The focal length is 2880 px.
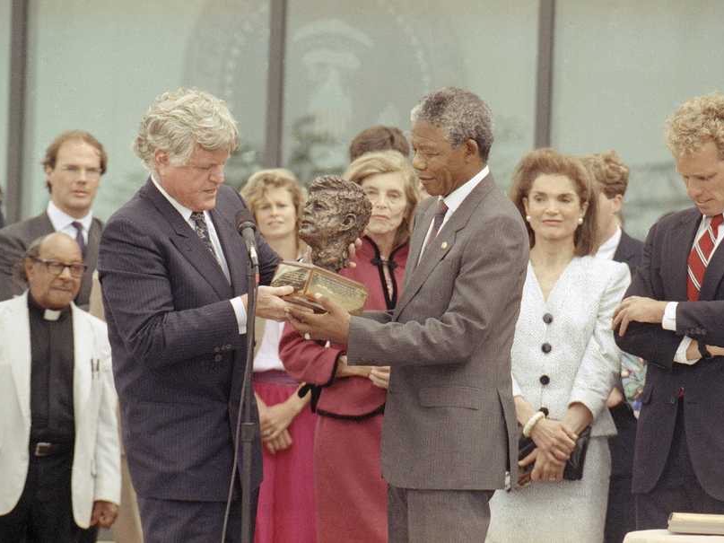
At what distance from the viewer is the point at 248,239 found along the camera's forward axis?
927 cm

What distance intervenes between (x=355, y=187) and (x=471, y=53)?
1048 centimetres

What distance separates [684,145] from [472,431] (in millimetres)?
1836

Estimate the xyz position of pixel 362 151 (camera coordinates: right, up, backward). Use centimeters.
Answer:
(0, 59, -1405)

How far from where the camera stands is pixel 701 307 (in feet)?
33.6

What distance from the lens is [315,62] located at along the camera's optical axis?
2089 cm

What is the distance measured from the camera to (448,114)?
937cm

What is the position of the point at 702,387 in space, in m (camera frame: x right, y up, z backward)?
(1.23, -0.42, -10.42)

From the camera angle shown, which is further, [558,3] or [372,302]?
[558,3]

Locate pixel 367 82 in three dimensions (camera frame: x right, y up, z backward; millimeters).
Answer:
(39, 1363, -20766)

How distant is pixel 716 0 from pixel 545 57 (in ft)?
4.17

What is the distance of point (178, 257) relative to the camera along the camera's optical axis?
367 inches

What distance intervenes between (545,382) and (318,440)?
101cm

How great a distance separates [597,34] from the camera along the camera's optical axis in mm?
19916

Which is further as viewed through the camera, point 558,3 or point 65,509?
point 558,3

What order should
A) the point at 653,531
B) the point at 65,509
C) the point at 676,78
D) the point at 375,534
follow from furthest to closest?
1. the point at 676,78
2. the point at 65,509
3. the point at 375,534
4. the point at 653,531

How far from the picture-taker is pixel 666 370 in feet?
35.0

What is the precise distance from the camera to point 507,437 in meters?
9.33

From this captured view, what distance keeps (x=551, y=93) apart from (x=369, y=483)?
28.6 feet

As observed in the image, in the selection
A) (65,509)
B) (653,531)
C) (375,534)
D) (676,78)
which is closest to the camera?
(653,531)

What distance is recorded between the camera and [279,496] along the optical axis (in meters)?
13.5

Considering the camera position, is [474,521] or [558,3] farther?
[558,3]

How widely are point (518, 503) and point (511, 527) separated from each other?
0.11 meters
